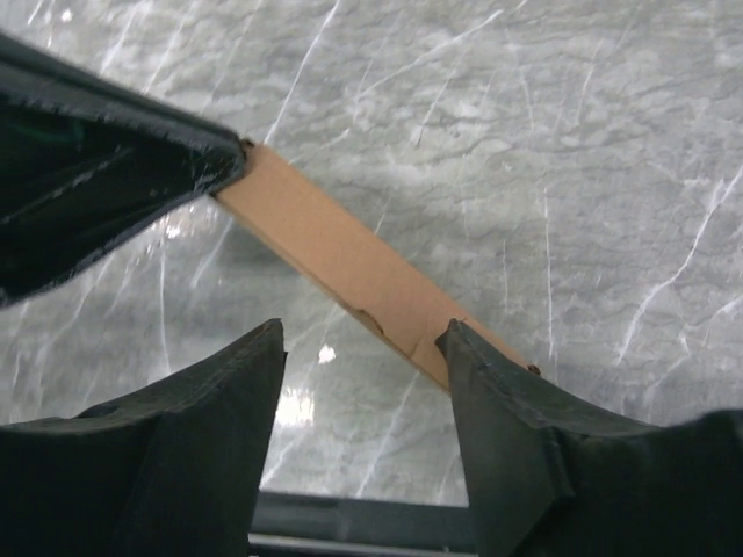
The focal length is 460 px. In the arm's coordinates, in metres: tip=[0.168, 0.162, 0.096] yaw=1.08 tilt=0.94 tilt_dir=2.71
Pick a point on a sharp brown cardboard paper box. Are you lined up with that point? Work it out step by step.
Sharp brown cardboard paper box: at (285, 209)
Going straight down, the gripper lands at: (363, 332)
Gap right in the image ≈ -0.028 m
Gap up in the image ≈ 0.042 m
Image right, in the arm's axes = (cos(yaw), sin(yaw)) = (cos(1.08), sin(1.08)) = (0.471, 0.882)
Image up, in the arm's axes = (-sin(yaw), cos(yaw)) = (-0.882, 0.471)
Move = gap right × image right + gap up × image up = -0.028 × (0.471, 0.882) + 0.042 × (-0.882, 0.471) = (-0.050, -0.005) m
New position = tip + move = (0.168, 0.162) + (-0.050, -0.005) = (0.118, 0.157) m
Length of the move = √((-0.050)² + (-0.005)²) = 0.050 m
Lined up (within 0.02 m)? 0.050 ≥ 0.02, so no
